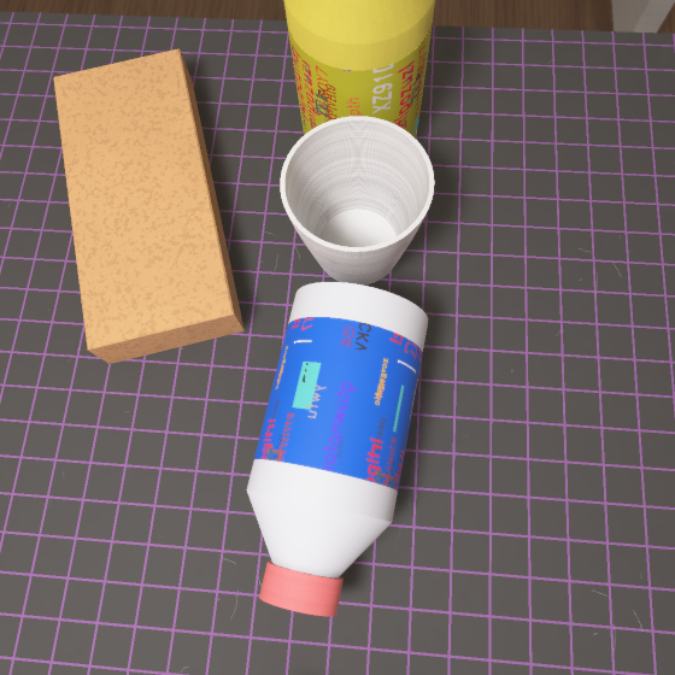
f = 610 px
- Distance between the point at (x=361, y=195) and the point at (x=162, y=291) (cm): 11 centimeters
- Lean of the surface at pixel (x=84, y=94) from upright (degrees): 90 deg
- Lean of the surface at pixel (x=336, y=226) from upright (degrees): 90 deg
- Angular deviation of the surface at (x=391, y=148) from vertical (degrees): 8 deg
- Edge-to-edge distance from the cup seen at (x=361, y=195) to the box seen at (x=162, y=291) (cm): 4 centimeters
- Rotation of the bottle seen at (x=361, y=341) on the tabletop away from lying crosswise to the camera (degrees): 78 deg
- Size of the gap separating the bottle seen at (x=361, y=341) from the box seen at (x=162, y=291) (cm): 3 centimeters
